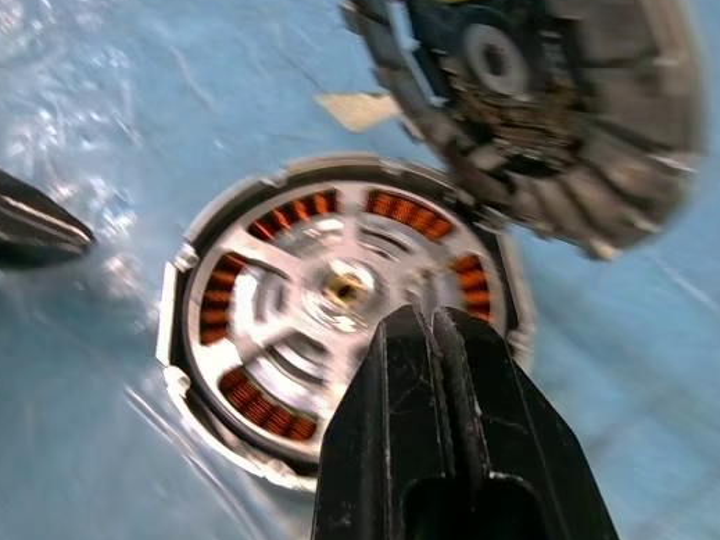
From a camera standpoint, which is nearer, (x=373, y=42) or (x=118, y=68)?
(x=373, y=42)

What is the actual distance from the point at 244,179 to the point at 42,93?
0.11 m

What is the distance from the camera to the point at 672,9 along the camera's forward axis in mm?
72

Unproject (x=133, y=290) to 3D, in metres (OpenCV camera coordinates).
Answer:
(-0.076, 0.007, 0.185)

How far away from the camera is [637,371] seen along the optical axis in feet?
0.53

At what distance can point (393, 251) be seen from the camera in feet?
0.51

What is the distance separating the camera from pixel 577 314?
6.76 inches

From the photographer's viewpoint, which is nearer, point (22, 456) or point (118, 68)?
point (22, 456)

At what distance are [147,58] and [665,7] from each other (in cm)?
23.2

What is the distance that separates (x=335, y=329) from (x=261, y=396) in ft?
0.08

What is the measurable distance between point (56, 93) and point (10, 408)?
0.14 meters

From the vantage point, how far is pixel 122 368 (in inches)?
6.73

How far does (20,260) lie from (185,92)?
0.12m

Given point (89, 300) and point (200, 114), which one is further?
point (200, 114)

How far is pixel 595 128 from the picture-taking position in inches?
3.89

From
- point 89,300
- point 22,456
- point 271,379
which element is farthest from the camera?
point 89,300

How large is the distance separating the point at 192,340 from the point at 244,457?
0.114ft

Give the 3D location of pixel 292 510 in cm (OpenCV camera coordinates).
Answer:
(-1.8, 6.5, 14.6)

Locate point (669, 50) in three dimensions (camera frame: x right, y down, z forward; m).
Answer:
(0.043, -0.030, 0.074)

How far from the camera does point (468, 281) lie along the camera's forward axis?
0.15 metres

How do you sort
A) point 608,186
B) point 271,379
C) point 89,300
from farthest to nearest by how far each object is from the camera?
1. point 89,300
2. point 271,379
3. point 608,186

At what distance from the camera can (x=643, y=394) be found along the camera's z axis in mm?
157

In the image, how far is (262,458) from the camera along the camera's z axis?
12.5cm
